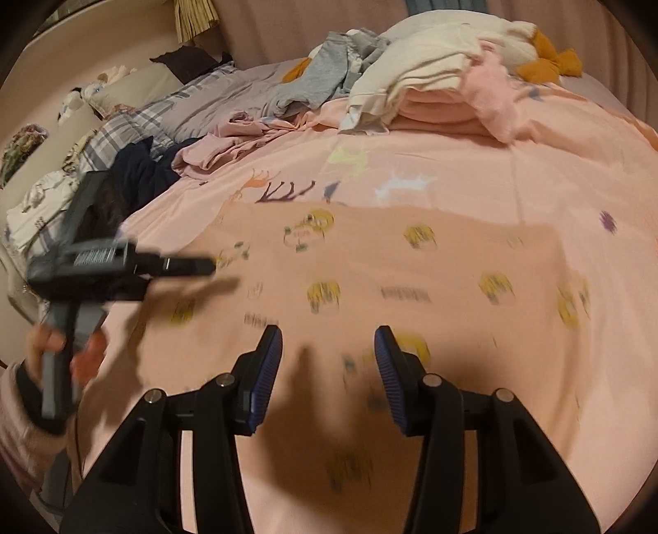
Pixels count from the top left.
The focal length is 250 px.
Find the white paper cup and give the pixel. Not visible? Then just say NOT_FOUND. NOT_FOUND
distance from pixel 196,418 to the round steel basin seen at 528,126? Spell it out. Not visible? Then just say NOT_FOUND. NOT_FOUND
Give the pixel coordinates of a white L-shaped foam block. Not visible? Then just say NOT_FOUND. NOT_FOUND
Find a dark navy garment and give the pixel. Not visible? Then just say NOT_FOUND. 140,173
